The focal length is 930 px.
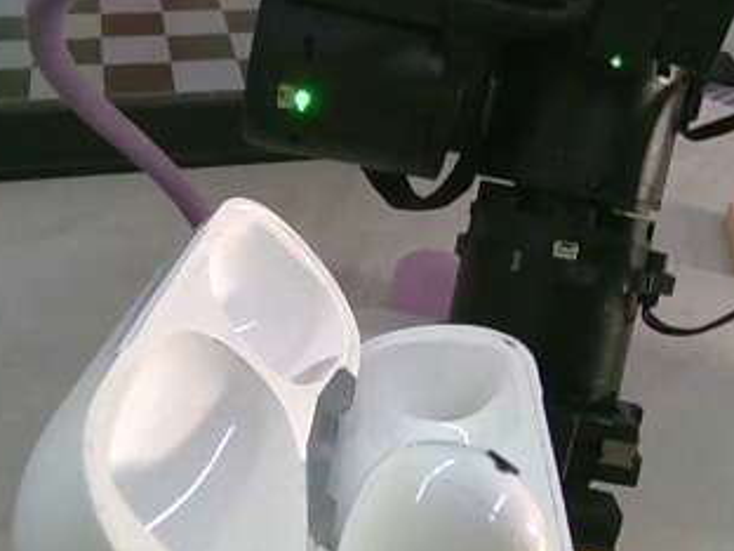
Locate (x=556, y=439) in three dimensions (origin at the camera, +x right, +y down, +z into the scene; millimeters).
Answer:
(50, 43, 240)

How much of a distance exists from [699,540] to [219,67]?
386mm

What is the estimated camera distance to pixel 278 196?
21.07 inches

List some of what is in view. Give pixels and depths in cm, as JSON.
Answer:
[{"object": "seated earbud", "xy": [443, 549], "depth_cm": 5.9}, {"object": "lid", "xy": [184, 472], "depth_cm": 6.4}]

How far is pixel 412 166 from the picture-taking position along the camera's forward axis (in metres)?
0.26

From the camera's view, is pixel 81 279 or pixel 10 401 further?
pixel 81 279

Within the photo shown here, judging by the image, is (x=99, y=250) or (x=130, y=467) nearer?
(x=130, y=467)

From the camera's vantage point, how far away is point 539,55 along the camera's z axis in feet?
0.84

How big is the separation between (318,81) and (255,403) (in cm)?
18.7

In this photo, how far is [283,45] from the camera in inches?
9.73

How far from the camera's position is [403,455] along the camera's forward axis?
0.06 meters

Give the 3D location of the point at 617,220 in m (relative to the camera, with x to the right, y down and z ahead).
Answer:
(0.072, -0.016, 0.258)

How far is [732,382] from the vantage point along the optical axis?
0.43m

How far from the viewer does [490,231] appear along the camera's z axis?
0.27 metres

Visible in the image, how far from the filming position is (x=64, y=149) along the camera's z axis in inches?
20.97

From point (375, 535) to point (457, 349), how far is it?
0.140 ft

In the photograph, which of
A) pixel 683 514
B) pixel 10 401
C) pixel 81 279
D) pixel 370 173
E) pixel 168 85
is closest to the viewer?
pixel 370 173

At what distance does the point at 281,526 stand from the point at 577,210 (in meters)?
0.21
